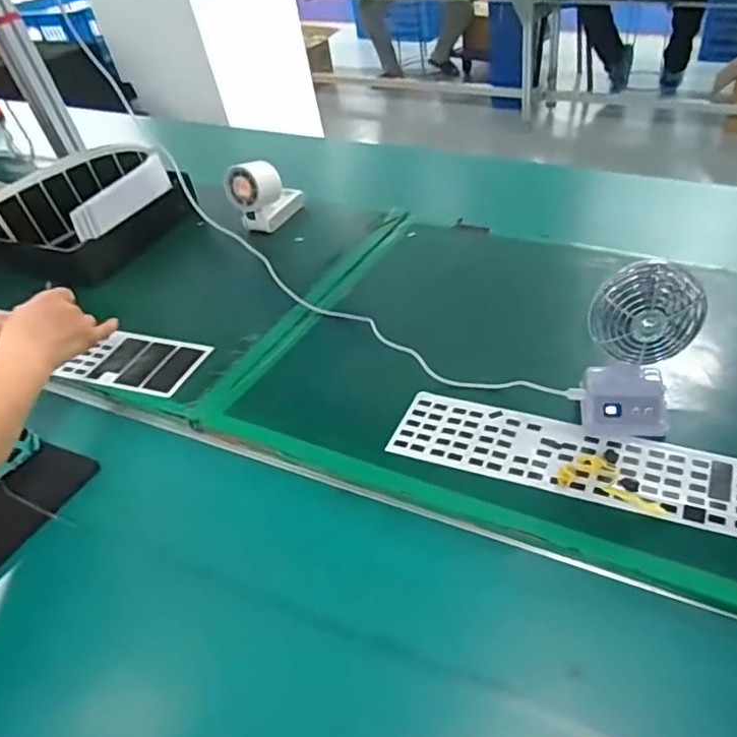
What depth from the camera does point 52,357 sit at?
2.181 feet

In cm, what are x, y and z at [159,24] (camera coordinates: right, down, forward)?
(-58.6, -98.6, 198.4)

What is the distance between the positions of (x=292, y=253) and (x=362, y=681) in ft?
2.378

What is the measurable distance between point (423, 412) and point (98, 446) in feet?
1.143

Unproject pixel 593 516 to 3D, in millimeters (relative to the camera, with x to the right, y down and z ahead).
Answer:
(195, 128, 465)

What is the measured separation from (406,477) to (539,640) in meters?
0.194

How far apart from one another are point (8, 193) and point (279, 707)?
0.832 metres

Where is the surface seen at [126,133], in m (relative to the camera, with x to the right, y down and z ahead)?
(-0.661, -0.644, 1.885)

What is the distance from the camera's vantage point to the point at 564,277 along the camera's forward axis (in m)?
0.821

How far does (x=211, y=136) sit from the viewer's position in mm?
2394

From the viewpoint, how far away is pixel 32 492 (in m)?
0.604

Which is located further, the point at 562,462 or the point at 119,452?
the point at 119,452

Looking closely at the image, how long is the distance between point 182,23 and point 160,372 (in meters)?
1.561

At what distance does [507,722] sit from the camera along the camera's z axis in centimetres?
38.5

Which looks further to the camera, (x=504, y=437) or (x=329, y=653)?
(x=504, y=437)

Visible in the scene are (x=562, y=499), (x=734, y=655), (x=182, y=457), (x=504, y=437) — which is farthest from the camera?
(x=182, y=457)

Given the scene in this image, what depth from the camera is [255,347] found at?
734 millimetres

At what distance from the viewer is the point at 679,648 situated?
1.271 ft

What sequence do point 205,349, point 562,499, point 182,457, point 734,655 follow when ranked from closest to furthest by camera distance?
1. point 734,655
2. point 562,499
3. point 182,457
4. point 205,349

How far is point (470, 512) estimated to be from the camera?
501 millimetres

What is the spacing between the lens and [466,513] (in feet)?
1.643

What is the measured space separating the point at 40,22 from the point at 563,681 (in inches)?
97.60

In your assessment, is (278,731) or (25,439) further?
(25,439)
